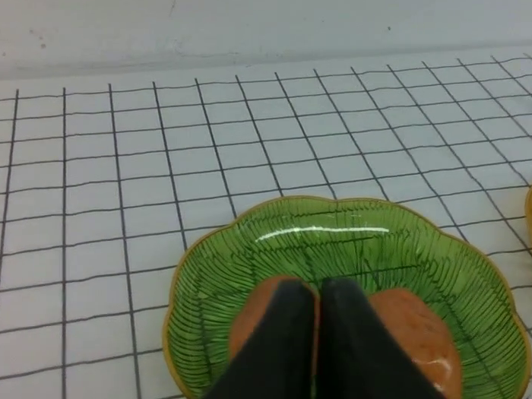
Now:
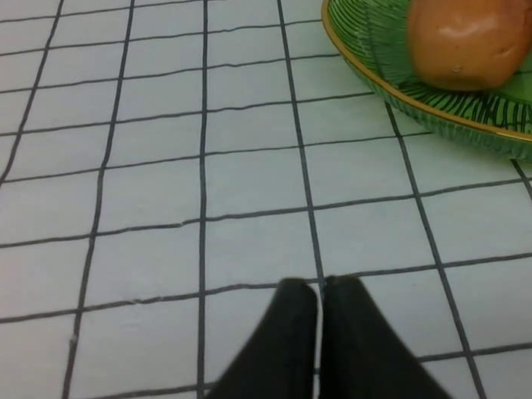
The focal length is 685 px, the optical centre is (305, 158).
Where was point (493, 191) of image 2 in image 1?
out of view
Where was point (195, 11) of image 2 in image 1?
[54, 296]
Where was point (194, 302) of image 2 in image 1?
out of view
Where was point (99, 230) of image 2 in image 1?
out of view
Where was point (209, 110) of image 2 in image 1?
out of view
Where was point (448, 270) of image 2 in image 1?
out of view
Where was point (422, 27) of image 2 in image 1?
hidden
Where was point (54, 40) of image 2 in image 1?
out of view
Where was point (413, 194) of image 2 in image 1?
out of view
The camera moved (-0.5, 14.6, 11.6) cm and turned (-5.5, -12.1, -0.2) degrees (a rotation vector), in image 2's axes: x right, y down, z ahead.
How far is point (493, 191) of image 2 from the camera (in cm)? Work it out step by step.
Same point in image 1: out of view, so can't triangulate
Depth ≈ 30.3 cm
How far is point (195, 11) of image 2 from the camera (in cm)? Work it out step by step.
Same point in image 1: (54, 296)
Lens distortion: small
Without the rotation = (54, 296) rotated by (5.5, 12.1, 0.2) degrees = (210, 223)
Shift in y = 223 − 11 = 212 px
Pixels from centre = 223 − 158 = 65 px
Depth = (focal length × move down − pixels from centre × move ahead) / shift = (685 × 14.6 − 65 × 11.6) / 212 = (10001 − 754) / 212 = 9247 / 212 = 43.6 cm
